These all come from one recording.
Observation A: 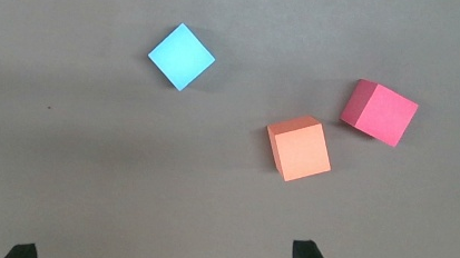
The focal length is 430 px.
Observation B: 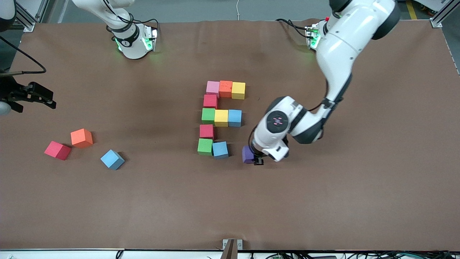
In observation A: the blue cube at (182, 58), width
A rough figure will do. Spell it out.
Sixty-one millimetres
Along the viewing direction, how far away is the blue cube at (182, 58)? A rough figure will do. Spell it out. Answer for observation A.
Five hundred twenty-eight millimetres
